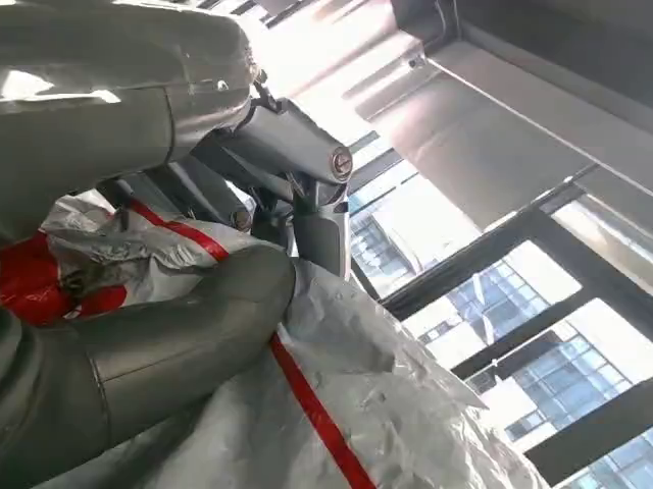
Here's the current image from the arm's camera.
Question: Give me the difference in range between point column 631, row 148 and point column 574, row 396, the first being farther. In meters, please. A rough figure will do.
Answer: 0.4 meters.

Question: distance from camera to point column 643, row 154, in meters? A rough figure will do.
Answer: 2.5 meters from the camera.

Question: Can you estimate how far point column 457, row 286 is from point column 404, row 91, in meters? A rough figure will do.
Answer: Somewhere around 1.9 meters.

